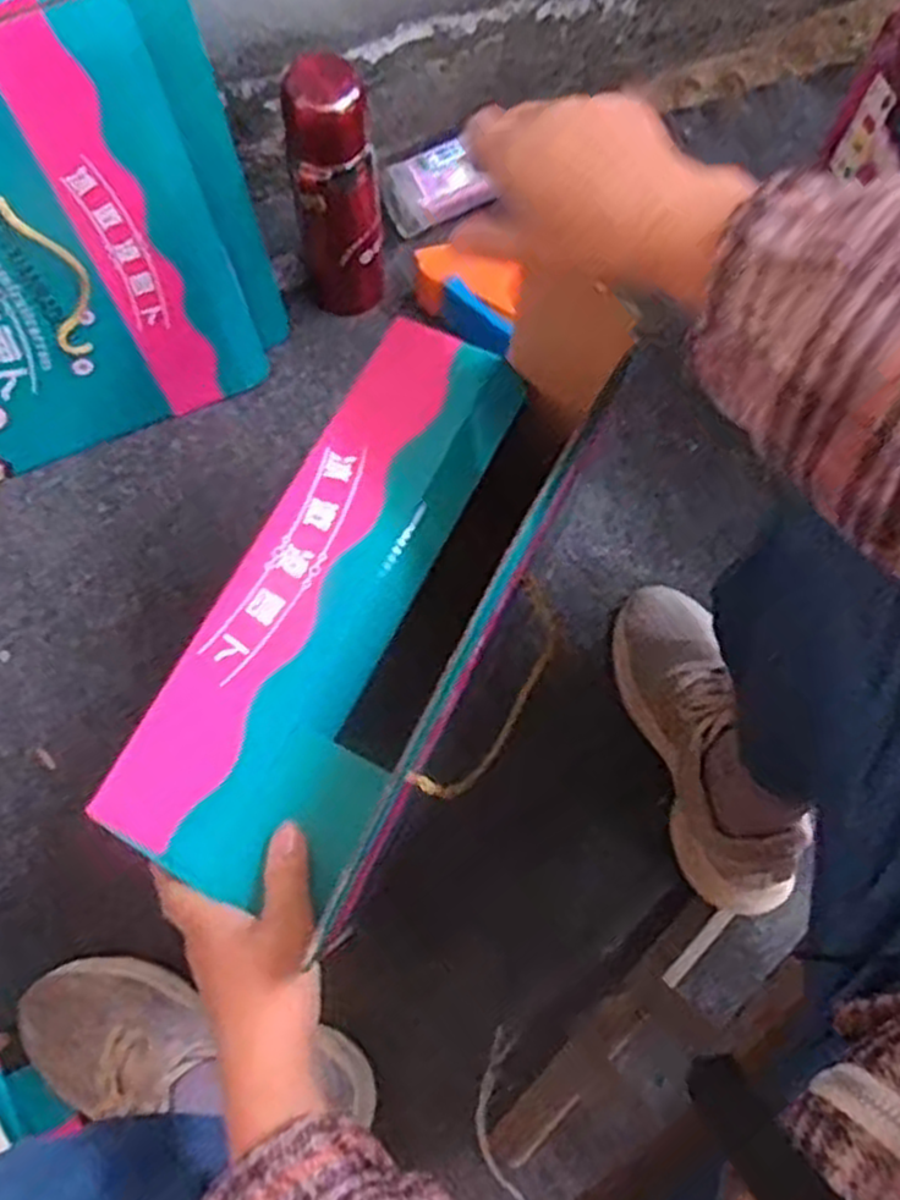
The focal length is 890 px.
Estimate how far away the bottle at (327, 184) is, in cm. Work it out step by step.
Endpoints: (315, 52), (352, 316)
Actual size ≈ 22.0 cm
Apparent size = √((352 - 315)² + (316 - 52)²) = 267 px
Distance from the camera = focal length · actual size / apparent size = 890 · 22.0 / 267 = 73.3 cm
